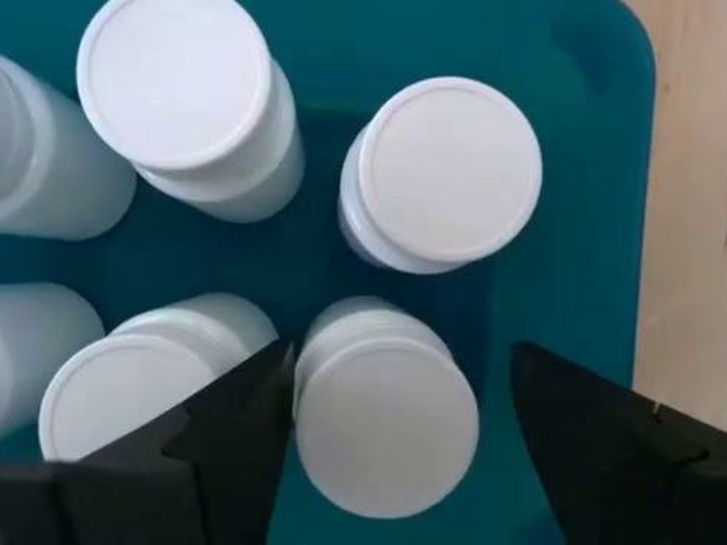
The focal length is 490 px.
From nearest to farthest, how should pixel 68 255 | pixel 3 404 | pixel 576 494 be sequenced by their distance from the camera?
pixel 576 494
pixel 3 404
pixel 68 255

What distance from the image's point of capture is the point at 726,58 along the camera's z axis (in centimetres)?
18.3

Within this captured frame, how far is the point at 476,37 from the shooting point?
6.30 inches

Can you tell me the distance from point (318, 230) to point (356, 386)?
7.9 centimetres

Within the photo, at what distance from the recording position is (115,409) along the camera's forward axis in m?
0.09

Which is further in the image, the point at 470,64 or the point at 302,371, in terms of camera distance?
the point at 470,64

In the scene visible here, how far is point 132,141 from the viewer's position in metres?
0.09

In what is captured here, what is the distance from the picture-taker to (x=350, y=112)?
15.8cm

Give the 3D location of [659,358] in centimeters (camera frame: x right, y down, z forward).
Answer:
(10.7, 3.1, 17.6)

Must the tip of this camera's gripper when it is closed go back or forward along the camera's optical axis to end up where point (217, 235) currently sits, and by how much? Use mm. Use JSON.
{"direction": "forward", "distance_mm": 49}

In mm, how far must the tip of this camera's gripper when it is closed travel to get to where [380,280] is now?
55

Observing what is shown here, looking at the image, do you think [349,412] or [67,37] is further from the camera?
[67,37]

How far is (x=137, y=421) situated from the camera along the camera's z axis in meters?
0.09

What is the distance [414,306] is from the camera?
162 millimetres

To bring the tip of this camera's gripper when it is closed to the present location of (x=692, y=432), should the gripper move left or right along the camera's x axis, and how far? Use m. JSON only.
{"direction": "right", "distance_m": 0.035}

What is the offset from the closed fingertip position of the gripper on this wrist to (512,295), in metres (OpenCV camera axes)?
(0.040, -0.012, 0.054)

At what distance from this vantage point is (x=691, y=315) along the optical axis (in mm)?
178

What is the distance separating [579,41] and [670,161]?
0.183ft

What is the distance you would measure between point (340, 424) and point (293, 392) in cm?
1.3

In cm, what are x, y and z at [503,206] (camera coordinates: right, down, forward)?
(2.7, -1.3, 9.4)

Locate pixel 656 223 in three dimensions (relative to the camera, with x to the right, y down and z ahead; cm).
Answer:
(10.8, -1.8, 18.1)

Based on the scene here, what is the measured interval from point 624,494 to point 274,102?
0.294 ft

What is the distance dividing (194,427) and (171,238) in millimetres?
104

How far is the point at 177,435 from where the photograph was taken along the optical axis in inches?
2.51

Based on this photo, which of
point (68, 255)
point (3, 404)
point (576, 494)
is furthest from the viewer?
point (68, 255)

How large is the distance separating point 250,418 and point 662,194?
173mm
